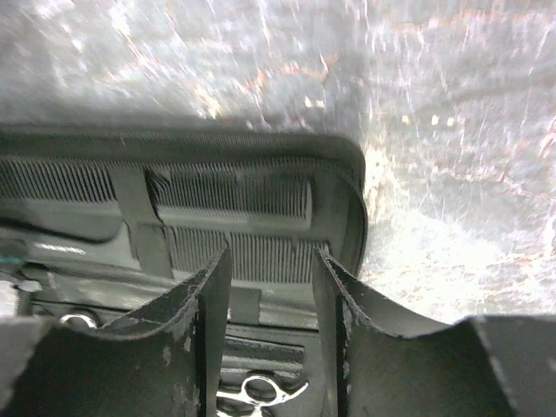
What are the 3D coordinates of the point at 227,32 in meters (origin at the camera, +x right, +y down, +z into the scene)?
(-0.023, -0.084, 0.160)

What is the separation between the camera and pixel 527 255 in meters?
0.177

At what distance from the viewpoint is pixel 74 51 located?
0.173 m

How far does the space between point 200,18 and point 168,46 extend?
0.83 inches

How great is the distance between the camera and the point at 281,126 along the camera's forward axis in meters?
0.172

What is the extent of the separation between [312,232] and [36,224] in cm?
15.6

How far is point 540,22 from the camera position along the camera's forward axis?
143mm

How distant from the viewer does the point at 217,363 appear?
11.4 cm

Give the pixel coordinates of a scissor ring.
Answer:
(261,392)

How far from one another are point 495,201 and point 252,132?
0.128 meters

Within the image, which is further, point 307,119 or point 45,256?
point 45,256

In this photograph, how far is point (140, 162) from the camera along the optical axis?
0.159m

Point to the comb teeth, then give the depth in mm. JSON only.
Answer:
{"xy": [248, 252], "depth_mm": 182}

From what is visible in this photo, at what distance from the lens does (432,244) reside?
7.17 inches

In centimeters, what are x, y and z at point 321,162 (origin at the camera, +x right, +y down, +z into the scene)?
(2.0, -2.0, 14.6)

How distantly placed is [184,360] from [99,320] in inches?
7.23

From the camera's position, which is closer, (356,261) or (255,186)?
(255,186)

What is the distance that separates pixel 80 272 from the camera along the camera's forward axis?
0.213 m

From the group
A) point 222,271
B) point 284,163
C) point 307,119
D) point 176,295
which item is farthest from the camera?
point 307,119
